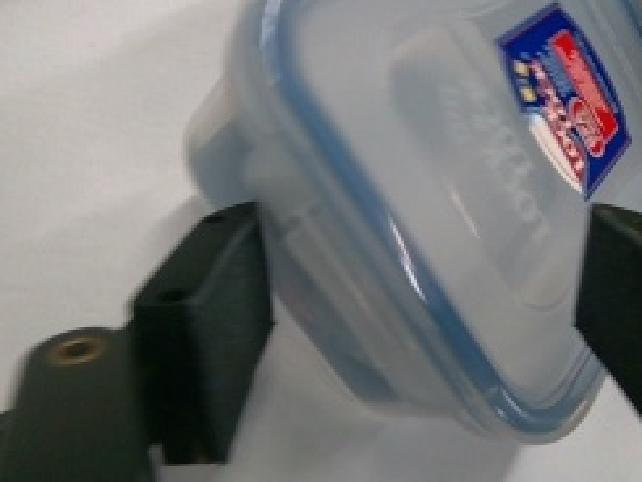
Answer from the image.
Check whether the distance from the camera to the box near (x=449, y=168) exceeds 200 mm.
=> No
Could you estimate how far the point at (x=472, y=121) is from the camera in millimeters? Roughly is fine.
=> Roughly 102 mm
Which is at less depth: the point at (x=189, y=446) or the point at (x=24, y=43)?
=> The point at (x=189, y=446)
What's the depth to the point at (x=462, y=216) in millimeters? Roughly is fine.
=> Roughly 95 mm
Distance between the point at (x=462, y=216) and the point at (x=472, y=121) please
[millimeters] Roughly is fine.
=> Roughly 19 mm
